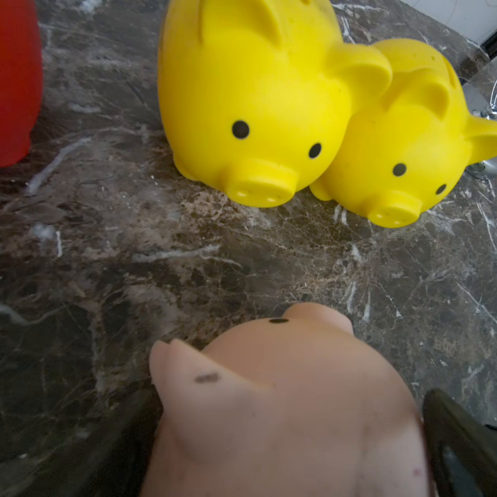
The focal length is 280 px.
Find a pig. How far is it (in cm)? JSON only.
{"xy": [264, 83], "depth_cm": 10.9}
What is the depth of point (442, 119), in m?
0.151
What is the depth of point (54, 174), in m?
0.144
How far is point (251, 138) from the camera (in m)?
0.118
